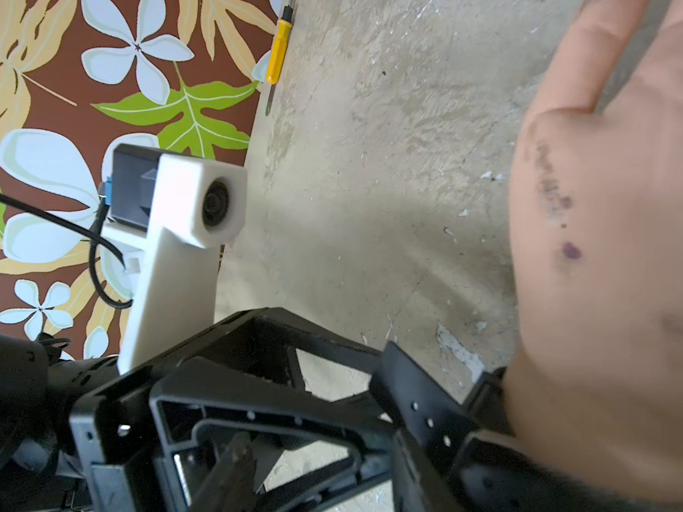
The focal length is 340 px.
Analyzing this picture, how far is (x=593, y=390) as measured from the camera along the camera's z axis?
0.295ft

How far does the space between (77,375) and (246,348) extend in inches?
3.57

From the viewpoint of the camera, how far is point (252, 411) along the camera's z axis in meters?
0.11

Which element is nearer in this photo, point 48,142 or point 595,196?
point 595,196

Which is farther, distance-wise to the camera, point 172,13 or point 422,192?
point 172,13

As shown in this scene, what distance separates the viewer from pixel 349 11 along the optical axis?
32.5 cm

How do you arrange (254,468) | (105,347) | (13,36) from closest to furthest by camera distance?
(254,468) < (13,36) < (105,347)

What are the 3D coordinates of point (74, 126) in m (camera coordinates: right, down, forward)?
(-0.392, -0.177, 0.472)

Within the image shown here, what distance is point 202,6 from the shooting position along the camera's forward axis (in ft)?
1.68

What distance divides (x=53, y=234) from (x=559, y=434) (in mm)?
648

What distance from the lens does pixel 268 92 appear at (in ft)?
1.66

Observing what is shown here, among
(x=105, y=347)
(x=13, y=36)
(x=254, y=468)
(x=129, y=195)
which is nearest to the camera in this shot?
(x=254, y=468)

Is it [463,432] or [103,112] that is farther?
[103,112]

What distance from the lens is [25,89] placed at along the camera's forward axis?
434 mm

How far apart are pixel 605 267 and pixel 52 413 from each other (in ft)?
0.72

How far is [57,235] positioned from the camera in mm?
499

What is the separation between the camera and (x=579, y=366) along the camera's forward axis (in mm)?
92

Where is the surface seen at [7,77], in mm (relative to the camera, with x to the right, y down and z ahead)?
(-445, -222, 422)

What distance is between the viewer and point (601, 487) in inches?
3.35

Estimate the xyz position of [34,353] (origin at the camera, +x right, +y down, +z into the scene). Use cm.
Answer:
(-14.1, 4.2, 14.7)

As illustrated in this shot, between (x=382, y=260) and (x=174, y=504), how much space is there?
0.16m

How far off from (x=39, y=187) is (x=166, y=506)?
55.2 cm

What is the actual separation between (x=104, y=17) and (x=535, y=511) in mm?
647
